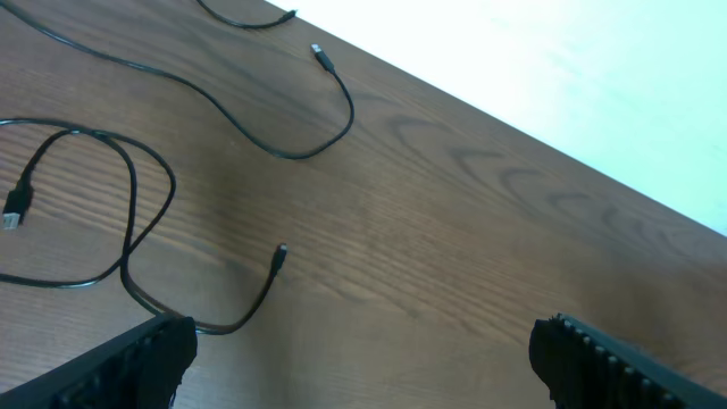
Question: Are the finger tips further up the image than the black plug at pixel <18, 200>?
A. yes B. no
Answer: B

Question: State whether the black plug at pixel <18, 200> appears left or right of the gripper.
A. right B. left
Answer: B

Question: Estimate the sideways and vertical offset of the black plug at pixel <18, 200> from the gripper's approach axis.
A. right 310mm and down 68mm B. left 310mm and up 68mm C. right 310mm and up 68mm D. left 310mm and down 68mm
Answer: D

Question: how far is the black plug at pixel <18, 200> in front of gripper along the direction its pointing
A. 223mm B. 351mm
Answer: A

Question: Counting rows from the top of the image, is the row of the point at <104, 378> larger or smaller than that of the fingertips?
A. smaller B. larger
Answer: B

